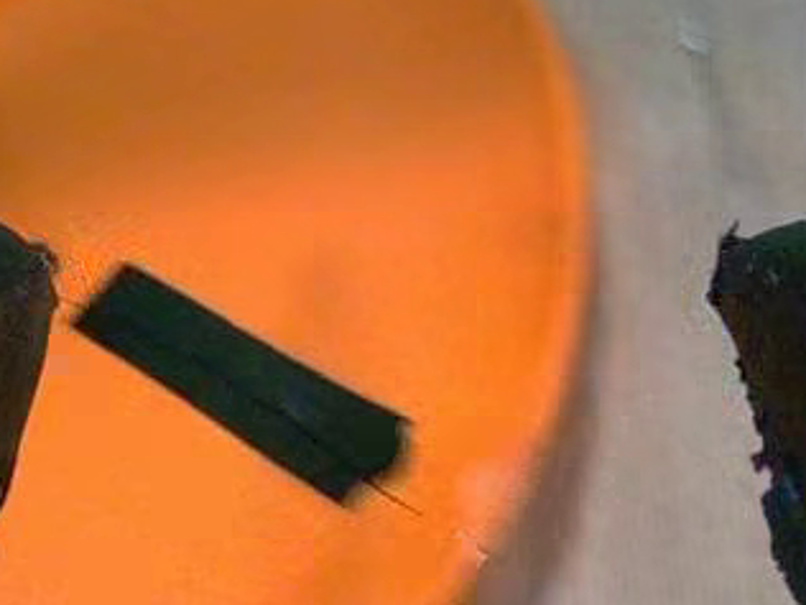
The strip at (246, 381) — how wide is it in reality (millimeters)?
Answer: around 17 millimeters
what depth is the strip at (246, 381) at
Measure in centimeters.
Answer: around 19.6 centimeters
